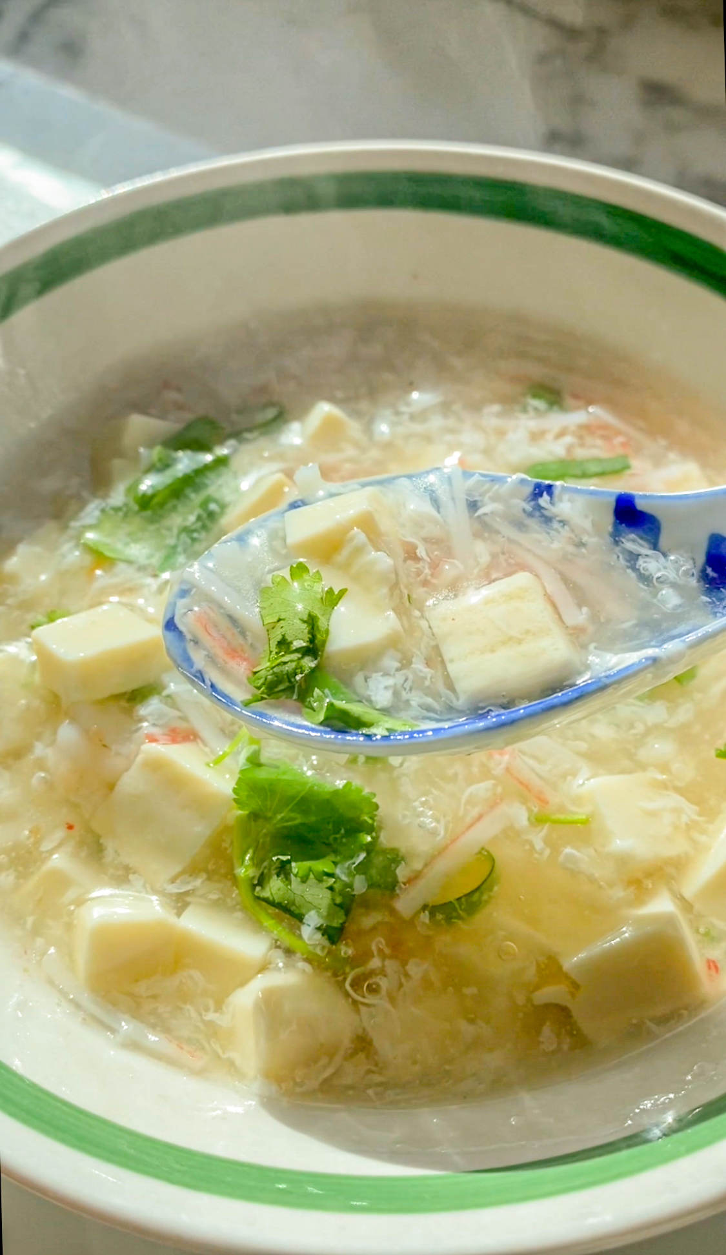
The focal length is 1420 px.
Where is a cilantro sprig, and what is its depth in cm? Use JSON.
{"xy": [306, 851], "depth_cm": 23.8}
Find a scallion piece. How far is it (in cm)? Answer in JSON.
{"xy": [578, 468], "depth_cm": 30.2}
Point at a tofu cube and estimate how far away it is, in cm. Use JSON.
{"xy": [637, 972], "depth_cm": 22.8}
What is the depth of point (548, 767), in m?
0.257
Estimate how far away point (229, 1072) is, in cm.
22.7
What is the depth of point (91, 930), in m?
0.231
